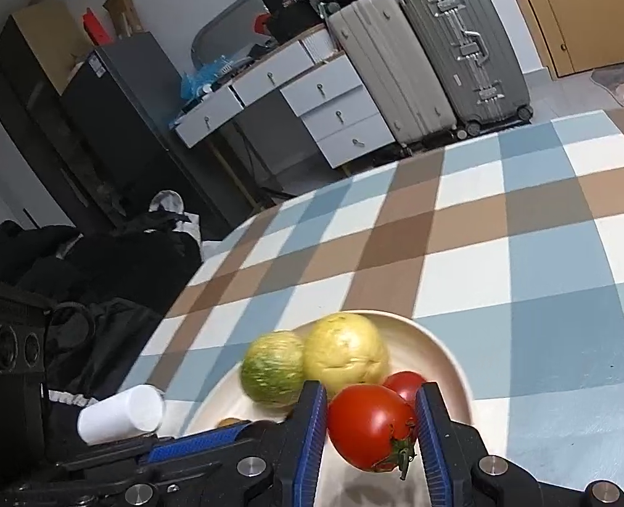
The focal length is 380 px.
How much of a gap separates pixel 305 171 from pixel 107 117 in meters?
1.322

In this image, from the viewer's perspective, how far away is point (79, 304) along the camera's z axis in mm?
668

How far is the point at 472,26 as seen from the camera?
1.273 metres

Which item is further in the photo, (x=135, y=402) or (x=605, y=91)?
(x=605, y=91)

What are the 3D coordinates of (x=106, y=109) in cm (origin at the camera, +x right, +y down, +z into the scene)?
(-122.9, -87.3, 188.9)

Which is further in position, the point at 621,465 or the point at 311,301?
the point at 311,301

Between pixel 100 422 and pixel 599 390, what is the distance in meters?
0.417

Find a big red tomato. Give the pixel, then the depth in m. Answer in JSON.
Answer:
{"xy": [371, 434], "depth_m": 0.111}

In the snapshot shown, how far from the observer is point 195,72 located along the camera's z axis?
7.053 ft

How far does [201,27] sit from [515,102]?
1.874m

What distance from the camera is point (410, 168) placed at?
1.433ft

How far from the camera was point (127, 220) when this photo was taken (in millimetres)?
2450

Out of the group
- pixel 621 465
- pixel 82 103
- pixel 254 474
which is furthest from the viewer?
pixel 82 103

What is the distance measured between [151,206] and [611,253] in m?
1.204

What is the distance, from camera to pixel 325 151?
1868 mm

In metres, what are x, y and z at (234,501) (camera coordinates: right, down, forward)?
(-0.018, 0.049, 0.064)

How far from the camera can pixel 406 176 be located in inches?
16.69

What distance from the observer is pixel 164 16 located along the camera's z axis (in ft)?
6.626
